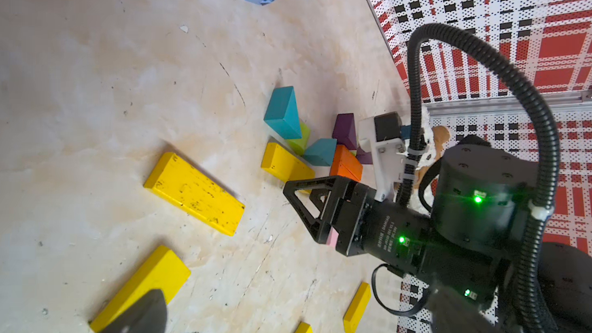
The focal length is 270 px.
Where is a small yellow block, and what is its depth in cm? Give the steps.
Position in the image: (357, 308)
Edge pixels: (346, 332), (367, 284)
Size in the image = √((367 − 346)² + (332 − 284)²) = 52 px
Physical size ≈ 9.2 cm
Distance = focal length × physical size / size in the image = 270 × 9.2 / 52 = 47.8 cm
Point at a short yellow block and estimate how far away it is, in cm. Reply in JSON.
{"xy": [281, 163], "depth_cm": 31.6}
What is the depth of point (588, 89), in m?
0.70
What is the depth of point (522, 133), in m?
0.79
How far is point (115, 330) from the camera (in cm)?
7.4
